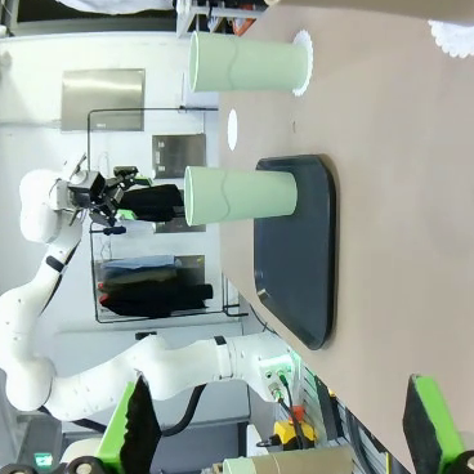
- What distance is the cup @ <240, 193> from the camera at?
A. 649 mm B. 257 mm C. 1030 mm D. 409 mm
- A.
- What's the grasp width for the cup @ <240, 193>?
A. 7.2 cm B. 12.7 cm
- A.
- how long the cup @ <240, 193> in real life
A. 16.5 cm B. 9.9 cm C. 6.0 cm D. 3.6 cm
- A.
